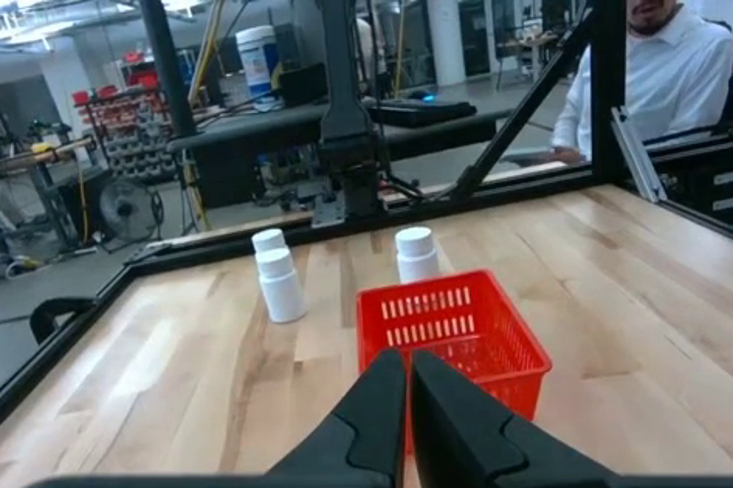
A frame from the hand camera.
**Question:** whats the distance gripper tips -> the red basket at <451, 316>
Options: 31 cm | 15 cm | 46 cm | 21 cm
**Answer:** 31 cm

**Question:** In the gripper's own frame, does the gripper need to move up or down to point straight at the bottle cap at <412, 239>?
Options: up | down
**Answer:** down

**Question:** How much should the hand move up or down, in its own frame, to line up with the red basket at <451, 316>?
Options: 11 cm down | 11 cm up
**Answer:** 11 cm down

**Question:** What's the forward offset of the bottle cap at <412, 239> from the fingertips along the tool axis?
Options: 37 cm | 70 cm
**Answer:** 37 cm

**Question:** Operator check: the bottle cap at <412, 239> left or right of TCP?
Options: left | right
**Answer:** right

